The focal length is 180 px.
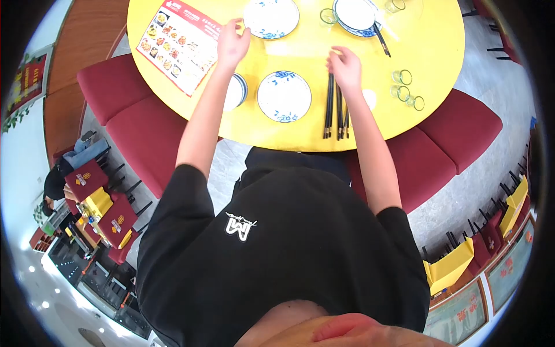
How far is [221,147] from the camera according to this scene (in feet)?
4.753

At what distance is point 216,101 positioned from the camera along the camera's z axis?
33.5 cm

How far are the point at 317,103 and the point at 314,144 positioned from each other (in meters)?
0.142

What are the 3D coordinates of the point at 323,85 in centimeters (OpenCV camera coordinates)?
(16.2, -25.7, 49.1)

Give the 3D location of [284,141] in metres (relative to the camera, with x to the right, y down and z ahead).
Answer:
(0.046, -0.092, 0.606)

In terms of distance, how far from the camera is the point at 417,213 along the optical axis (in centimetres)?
140.5

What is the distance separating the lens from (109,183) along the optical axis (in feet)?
5.105

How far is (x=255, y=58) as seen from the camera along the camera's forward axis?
0.483 meters

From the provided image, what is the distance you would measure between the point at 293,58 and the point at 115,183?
2482 mm

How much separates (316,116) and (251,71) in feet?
0.849

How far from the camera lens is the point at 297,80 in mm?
475

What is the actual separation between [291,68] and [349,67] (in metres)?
0.212

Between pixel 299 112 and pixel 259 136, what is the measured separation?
0.167m

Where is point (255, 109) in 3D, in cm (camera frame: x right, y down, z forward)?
(-5.1, -19.6, 56.7)

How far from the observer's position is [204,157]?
34.3cm

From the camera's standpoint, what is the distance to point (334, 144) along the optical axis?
0.586 meters

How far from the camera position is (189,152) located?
0.327 meters
